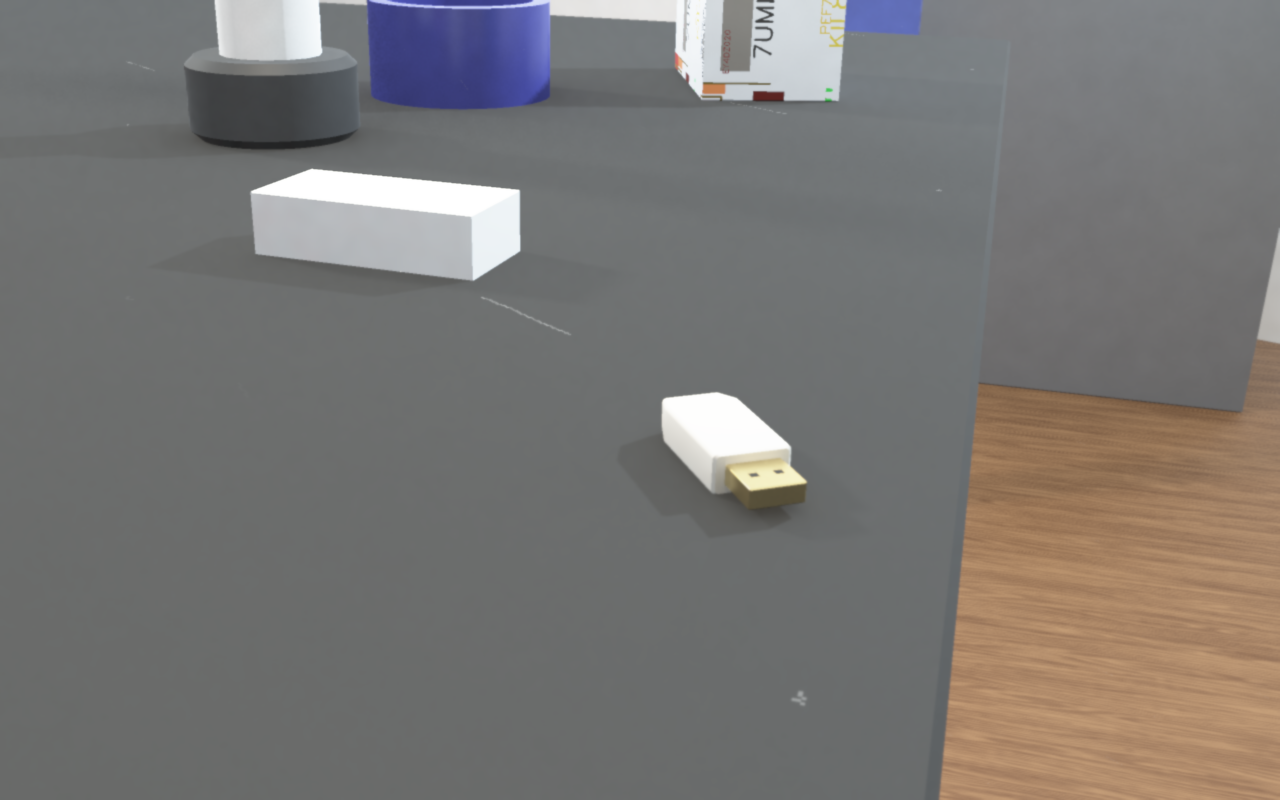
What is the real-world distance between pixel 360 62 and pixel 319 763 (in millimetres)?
684

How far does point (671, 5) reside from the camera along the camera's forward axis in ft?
12.833

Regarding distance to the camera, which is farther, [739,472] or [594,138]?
[594,138]

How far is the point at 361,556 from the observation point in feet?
0.790

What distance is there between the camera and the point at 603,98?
0.710 metres

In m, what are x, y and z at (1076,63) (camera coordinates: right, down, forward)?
(0.856, -0.660, 2.661)

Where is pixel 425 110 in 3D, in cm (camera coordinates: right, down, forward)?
(-10.5, -14.1, 66.3)

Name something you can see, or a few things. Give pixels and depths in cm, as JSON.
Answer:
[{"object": "block", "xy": [387, 223], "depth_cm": 40.1}]

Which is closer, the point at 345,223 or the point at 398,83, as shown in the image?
the point at 345,223

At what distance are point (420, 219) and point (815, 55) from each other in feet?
1.209

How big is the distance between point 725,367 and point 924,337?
6.1cm

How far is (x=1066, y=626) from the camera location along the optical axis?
200.5 centimetres

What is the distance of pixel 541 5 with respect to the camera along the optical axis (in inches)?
26.71

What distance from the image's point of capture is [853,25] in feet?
6.758

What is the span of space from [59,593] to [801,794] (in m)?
0.128

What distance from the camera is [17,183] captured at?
499mm

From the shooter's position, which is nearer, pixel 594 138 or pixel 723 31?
pixel 594 138

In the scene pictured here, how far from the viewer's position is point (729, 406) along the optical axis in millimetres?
288
